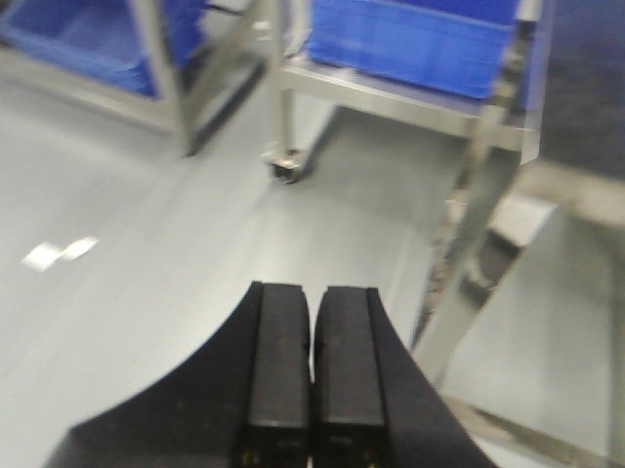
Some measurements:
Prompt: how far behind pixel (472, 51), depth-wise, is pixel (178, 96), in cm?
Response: 28.3 centimetres behind.

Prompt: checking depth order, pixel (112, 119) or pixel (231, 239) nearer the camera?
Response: Looks like pixel (231, 239).

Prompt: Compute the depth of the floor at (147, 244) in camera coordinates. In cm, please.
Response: About 112.2 centimetres from the camera.

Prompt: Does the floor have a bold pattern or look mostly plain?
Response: Mostly plain

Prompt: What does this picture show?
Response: It shows a blurry view past a dark two-fingered gripper toward a pale floor with metal frames and blue plastic bins.

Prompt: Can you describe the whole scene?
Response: A dark gripper with two fingers side by side points out over a smooth, light grey floor. Metal frames, one with a caster wheel, stand near the top, with blue plastic bins on them. Two small whitish patches are on the floor at the left, and a metal frame with a dark surface is at the right.

